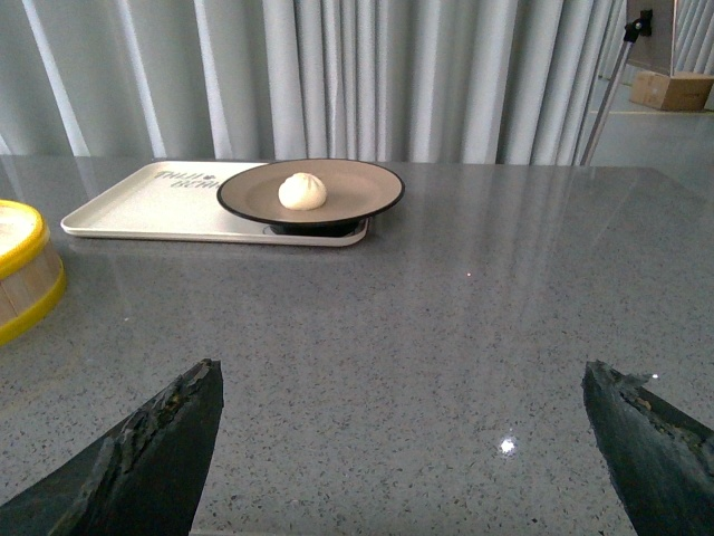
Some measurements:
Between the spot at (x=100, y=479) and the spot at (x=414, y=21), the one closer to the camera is the spot at (x=100, y=479).
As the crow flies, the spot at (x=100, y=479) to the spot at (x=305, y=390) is 26.2 cm.
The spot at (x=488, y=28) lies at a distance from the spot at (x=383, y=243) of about 42.5 cm.
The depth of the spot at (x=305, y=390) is 31.9 cm.
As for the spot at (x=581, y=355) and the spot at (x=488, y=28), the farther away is the spot at (x=488, y=28).
